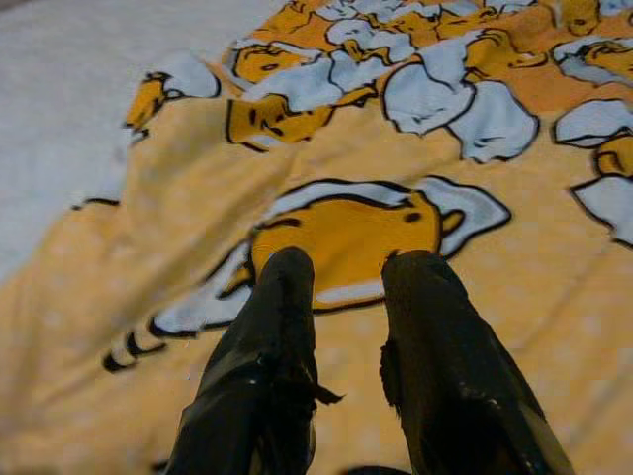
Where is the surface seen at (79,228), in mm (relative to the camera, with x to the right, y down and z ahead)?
(-192, -5, 330)

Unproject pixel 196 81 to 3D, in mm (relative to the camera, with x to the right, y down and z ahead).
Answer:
(-125, -163, 429)

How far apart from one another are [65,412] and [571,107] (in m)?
0.515

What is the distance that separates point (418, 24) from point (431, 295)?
702 mm

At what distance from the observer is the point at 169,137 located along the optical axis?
0.355m

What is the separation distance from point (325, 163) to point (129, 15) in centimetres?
77.3

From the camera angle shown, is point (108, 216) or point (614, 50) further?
point (614, 50)

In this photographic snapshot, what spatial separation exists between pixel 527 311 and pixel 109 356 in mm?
262

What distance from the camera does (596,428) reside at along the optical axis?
19.2cm

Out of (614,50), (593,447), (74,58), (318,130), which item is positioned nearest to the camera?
(593,447)

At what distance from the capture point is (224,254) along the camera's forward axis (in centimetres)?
30.0

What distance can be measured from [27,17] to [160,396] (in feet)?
3.430

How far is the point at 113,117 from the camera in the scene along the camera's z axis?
51.6 cm

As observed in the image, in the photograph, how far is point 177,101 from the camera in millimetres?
380

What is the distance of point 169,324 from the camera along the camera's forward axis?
0.873ft

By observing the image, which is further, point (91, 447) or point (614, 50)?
point (614, 50)

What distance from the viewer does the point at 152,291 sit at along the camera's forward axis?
0.916ft

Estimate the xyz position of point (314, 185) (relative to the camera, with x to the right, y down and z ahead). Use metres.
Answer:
(0.001, -0.041, 0.343)

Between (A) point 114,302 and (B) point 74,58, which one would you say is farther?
(B) point 74,58

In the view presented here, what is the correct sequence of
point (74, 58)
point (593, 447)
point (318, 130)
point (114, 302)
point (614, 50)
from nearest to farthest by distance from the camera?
point (593, 447)
point (114, 302)
point (318, 130)
point (614, 50)
point (74, 58)

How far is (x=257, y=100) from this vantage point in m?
0.437

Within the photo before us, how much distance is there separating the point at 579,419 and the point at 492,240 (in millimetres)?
121

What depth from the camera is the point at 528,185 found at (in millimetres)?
323
